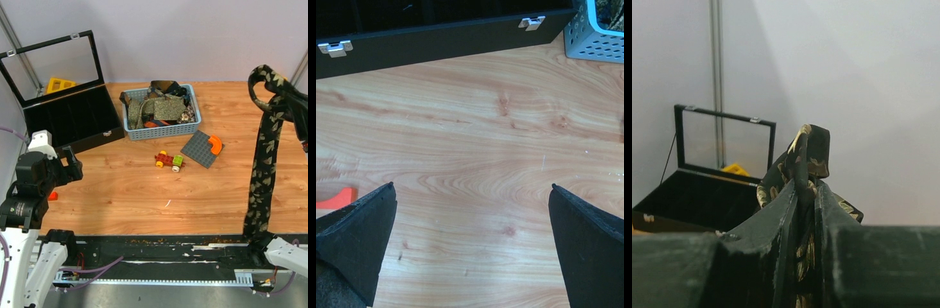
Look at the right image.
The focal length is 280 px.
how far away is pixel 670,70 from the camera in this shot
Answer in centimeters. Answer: 95 centimeters
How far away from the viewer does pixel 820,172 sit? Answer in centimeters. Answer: 15 centimeters
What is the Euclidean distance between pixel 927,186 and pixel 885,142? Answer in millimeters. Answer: 176 millimeters
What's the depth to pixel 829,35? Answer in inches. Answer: 30 inches
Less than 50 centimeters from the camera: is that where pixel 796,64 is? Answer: no
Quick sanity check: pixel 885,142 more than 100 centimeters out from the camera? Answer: no
